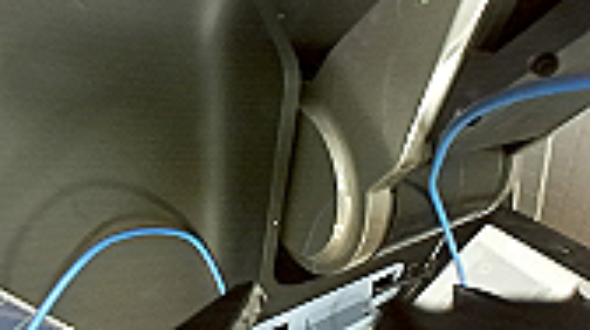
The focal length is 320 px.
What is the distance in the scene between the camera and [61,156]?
16.0 cm

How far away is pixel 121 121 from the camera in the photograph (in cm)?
16.9

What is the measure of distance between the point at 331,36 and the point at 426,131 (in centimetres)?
15.4

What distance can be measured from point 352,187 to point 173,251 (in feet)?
0.425

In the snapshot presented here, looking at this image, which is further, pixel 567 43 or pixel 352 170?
pixel 352 170

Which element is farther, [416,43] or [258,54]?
[258,54]

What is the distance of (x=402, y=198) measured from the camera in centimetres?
17.5

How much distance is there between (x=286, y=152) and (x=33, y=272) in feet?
0.506

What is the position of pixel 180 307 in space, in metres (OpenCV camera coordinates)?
(-0.082, 0.099, 0.233)

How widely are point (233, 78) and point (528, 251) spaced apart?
0.852 meters

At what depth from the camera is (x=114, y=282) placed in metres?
0.197

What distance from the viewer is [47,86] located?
0.148 m

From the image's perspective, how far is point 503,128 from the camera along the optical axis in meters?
0.159

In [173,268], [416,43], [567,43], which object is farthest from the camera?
[173,268]

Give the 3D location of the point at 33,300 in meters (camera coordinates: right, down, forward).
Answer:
(-0.145, 0.071, 0.176)

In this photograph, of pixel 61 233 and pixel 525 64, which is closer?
pixel 525 64

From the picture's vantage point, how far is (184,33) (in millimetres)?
171

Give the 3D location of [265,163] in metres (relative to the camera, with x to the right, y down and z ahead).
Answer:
(-0.016, -0.006, 0.192)

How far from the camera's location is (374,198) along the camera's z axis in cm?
16.3

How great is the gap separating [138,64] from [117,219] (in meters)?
0.090

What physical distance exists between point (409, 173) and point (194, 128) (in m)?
0.126

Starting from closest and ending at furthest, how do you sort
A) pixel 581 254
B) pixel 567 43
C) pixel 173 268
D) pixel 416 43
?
pixel 567 43 < pixel 416 43 < pixel 173 268 < pixel 581 254

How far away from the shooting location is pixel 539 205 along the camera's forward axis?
142.4 cm
